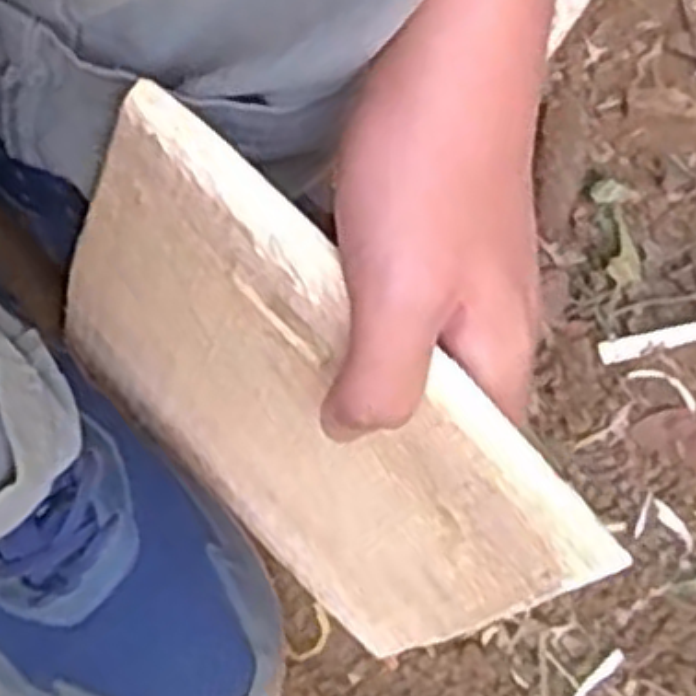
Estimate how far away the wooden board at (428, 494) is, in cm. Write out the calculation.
Edge pixels: (126, 95), (609, 578)
Physical size ≈ 23.2 cm
Size in the image = √((609 - 126)² + (578 - 95)²) = 683 px
Focal length ≈ 1190 px
Distance from the camera = focal length × physical size / size in the image = 1190 × 23.2 / 683 = 40.4 cm
